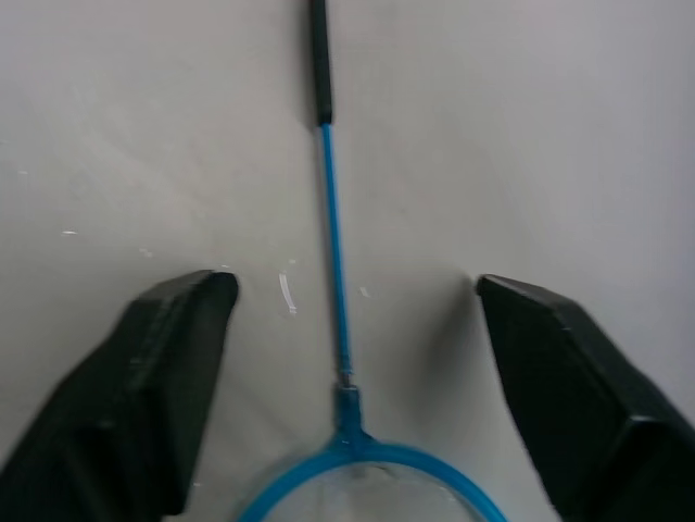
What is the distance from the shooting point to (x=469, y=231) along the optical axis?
0.10 m

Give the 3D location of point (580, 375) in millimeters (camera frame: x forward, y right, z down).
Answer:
(63, 35, 17)

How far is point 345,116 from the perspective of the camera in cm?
10.3

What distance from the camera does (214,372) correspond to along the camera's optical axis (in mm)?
84

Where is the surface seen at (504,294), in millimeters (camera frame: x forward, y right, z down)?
(88, 33, 7)

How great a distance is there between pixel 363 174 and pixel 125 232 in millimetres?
56

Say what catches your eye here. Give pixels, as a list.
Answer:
- pale table [522,141]
- net [349,418]

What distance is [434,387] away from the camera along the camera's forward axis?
3.92 inches

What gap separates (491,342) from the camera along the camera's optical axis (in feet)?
0.30

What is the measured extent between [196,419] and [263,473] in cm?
3.0

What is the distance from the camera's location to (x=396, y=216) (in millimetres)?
104

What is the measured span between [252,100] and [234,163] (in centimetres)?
1.5

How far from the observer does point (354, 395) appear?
9.7cm

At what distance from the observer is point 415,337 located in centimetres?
10.1

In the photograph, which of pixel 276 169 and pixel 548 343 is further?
pixel 276 169

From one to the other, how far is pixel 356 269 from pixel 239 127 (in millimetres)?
43

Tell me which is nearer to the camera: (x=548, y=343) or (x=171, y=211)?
(x=548, y=343)
